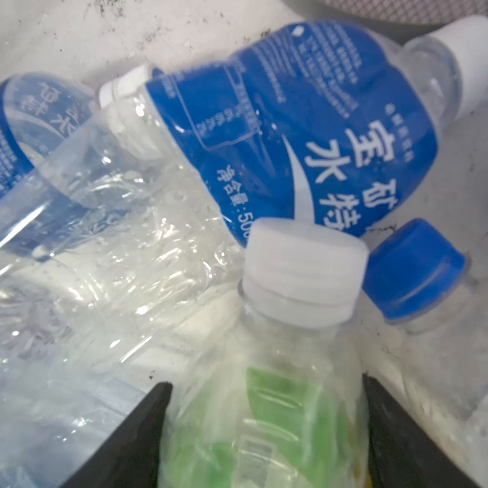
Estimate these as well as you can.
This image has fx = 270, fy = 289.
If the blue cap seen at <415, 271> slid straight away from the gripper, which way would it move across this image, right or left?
Right.
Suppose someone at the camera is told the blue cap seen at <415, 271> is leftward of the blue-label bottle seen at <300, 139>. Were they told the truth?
No.
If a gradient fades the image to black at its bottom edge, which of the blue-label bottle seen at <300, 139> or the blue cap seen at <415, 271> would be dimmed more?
The blue cap.
